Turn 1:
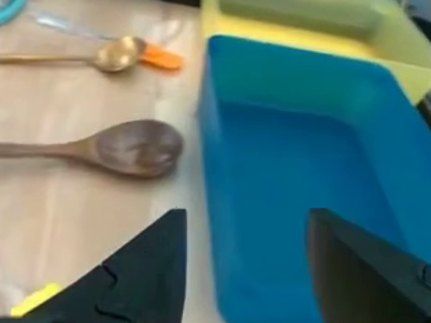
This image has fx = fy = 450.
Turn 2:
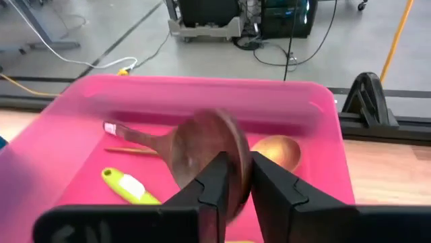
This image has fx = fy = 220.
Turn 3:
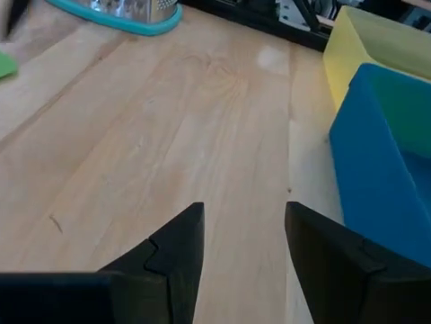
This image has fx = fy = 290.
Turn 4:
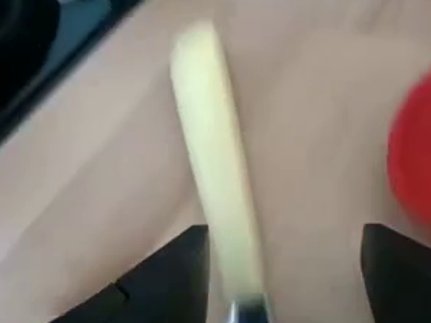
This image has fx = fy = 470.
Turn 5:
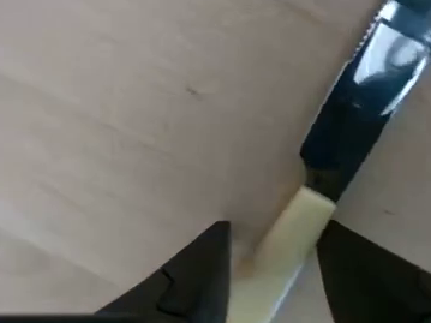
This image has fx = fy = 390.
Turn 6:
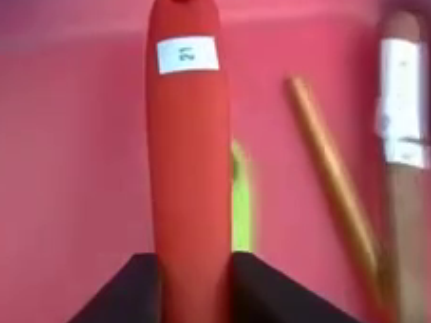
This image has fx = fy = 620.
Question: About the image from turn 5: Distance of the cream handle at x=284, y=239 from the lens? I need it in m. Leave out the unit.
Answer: 0.093

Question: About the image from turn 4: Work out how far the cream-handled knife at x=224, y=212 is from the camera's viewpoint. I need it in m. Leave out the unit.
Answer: 0.139

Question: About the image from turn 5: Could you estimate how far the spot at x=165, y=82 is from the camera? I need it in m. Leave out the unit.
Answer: 0.090

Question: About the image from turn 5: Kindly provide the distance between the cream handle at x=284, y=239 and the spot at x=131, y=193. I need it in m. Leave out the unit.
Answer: 0.040

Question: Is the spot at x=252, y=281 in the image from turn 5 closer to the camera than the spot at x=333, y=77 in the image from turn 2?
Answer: Yes.

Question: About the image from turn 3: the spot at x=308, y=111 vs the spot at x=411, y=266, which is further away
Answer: spot at x=308, y=111

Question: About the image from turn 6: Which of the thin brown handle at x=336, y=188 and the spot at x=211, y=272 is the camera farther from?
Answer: thin brown handle at x=336, y=188

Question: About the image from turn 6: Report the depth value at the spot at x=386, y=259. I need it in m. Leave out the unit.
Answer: 0.170

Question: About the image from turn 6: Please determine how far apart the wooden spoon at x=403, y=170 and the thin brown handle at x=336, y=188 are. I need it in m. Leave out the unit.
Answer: 0.021

